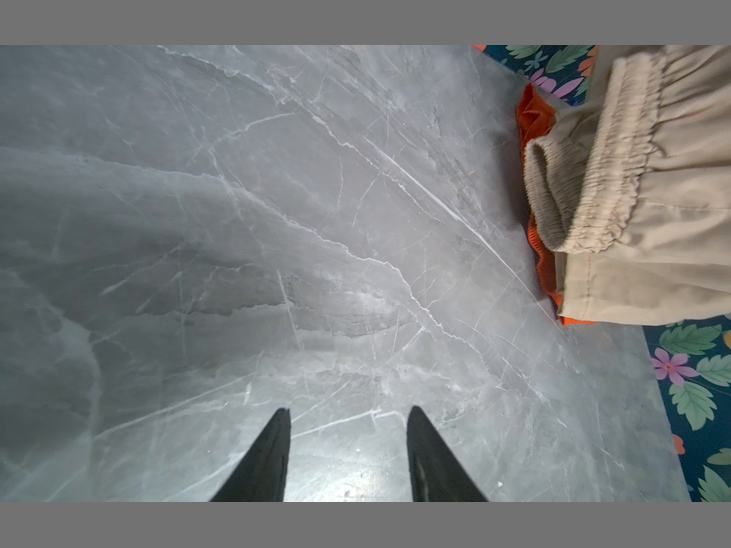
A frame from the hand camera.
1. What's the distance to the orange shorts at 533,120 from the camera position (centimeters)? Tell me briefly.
Maybe 35.0cm.
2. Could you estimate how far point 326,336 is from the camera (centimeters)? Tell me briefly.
17.6cm or so.
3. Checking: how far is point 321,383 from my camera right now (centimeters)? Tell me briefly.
Roughly 16.9cm from the viewpoint.
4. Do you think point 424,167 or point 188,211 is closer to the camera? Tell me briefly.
point 188,211
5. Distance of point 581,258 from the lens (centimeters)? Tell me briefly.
27.3cm.
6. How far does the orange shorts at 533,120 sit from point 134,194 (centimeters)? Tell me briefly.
Around 45.5cm, point to point.
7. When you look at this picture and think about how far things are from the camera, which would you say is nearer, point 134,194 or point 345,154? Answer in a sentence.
It looks like point 134,194 is nearer.
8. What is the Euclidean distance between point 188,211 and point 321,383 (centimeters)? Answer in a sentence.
My estimate is 12.9cm.
